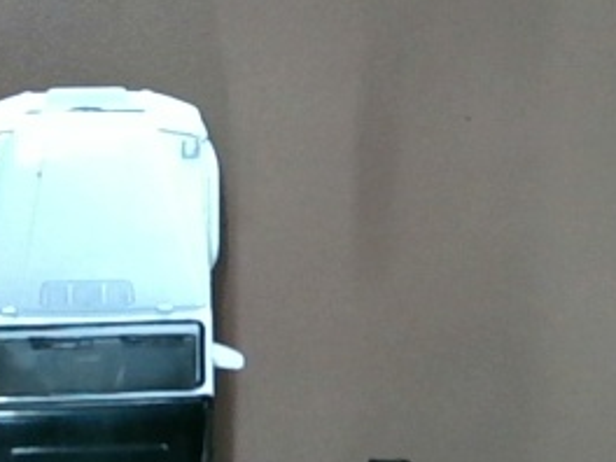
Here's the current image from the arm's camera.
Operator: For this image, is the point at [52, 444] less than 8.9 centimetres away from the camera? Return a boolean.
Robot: false
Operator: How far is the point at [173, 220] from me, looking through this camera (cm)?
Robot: The point at [173, 220] has a depth from the camera of 15.9 centimetres.
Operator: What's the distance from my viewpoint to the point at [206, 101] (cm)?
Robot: The point at [206, 101] has a depth from the camera of 19.2 centimetres.
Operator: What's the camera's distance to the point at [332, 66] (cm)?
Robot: The range from the camera to the point at [332, 66] is 19.6 centimetres.
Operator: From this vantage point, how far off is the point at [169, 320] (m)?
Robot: From the lens, the point at [169, 320] is about 0.157 metres away.
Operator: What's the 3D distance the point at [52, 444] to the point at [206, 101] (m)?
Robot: The distance of the point at [52, 444] from the point at [206, 101] is about 0.079 metres.
